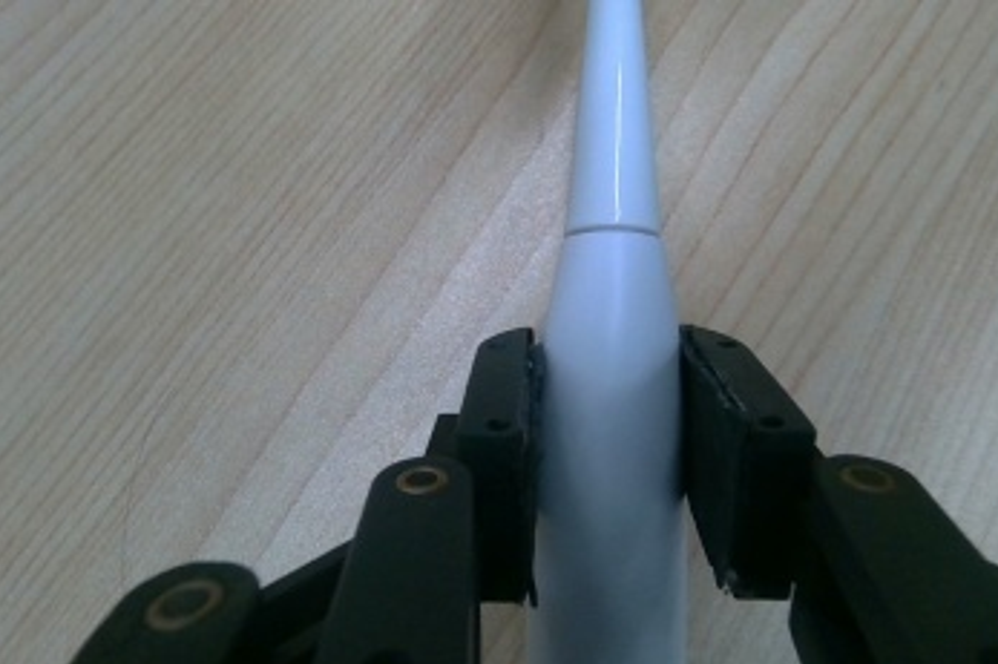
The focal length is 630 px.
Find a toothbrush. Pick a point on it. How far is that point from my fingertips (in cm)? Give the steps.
Where the fingertips would meet: at (594, 386), depth ≈ 11.4 cm
Toothbrush: at (605, 619), depth ≈ 8.4 cm
Ahead = object depth - fingertip depth = 8.4 - 11.4 = -3.0 cm
Right of the fingertips ≈ -0.1 cm
Down from the fingertips ≈ 3.0 cm
Distance = sqrt(ahead^2 + right^2 + down^2) = sqrt((-3.0)^2 + (-0.1)^2 + 3.0^2) = 4.2 cm
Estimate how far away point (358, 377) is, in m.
0.115
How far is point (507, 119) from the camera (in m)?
0.119
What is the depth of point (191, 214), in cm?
11.7
